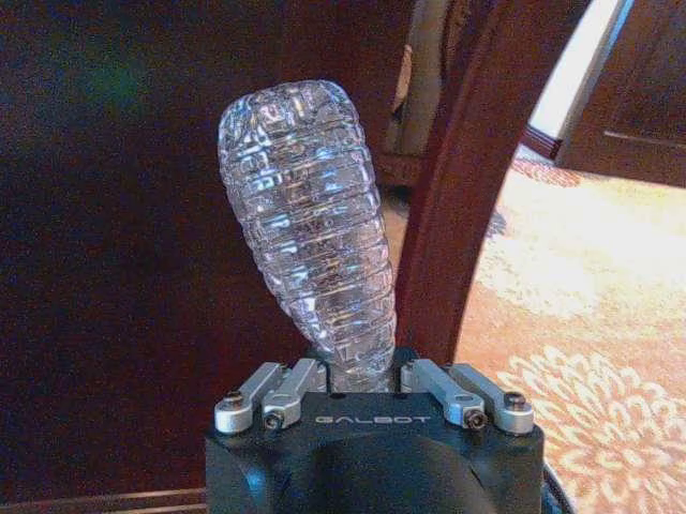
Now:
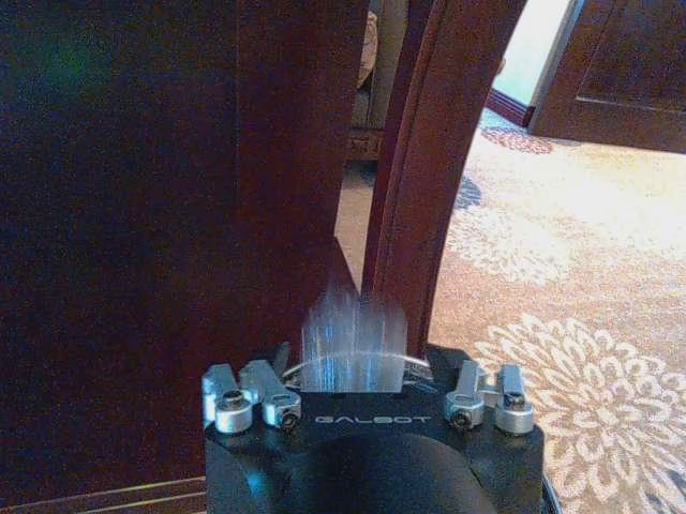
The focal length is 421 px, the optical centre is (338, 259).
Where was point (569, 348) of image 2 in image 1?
[594, 384]
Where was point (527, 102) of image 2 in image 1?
[555, 135]
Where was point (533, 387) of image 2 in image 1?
[555, 421]
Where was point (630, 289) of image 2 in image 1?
[658, 327]
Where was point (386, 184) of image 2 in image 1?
[421, 212]
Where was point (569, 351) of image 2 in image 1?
[594, 388]
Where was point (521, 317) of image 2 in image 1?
[544, 350]
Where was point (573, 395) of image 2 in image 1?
[598, 434]
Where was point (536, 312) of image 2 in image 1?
[560, 345]
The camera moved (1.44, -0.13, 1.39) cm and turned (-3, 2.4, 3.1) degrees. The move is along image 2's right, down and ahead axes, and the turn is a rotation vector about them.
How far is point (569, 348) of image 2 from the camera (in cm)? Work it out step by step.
Match in image 1: (594, 384)
Lens distortion: small
Without the rotation = (594, 384) rotated by (3, -2.4, -3.1) degrees = (573, 345)
Shift in x = 573 - 569 = 4 px, too small to triangulate
Depth by eye: about 76.4 cm
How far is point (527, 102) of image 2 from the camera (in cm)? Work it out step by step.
Match in image 1: (555, 135)
Lens distortion: small
Without the rotation = (555, 135) rotated by (3, -2.4, -3.1) degrees = (529, 102)
Shift in x = 529 - 527 = 2 px, too small to triangulate
Depth by eye: about 182.0 cm
